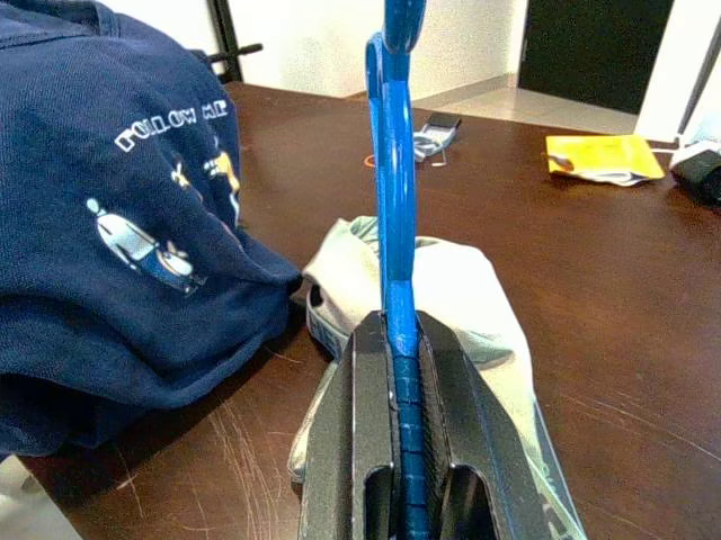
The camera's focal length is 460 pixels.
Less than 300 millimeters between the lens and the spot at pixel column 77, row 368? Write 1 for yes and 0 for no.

1

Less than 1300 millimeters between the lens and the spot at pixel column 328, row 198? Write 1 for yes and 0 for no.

1

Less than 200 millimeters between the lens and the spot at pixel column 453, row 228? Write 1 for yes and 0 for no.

0

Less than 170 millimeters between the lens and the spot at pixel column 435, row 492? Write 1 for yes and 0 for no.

1

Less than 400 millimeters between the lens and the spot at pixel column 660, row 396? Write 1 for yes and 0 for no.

1

